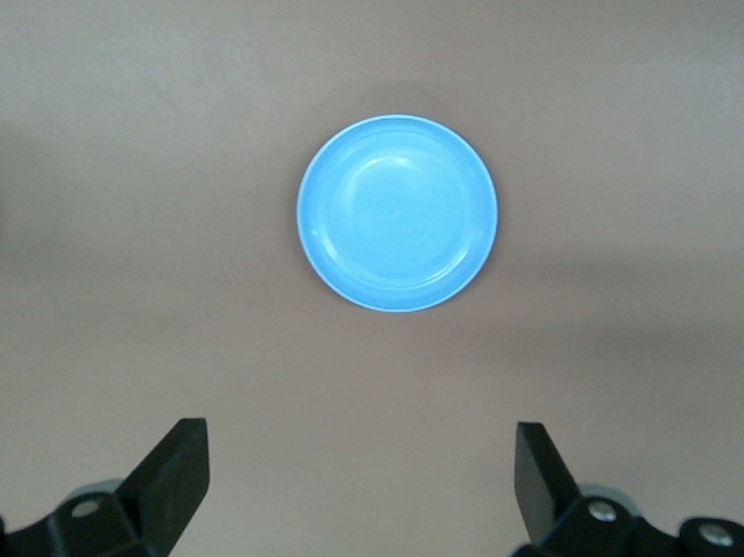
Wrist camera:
> In the wrist camera image, does the gripper need to move up or down to point straight at the plate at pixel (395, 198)?
up
> tcp to the plate along the approach axis, how far
391 mm
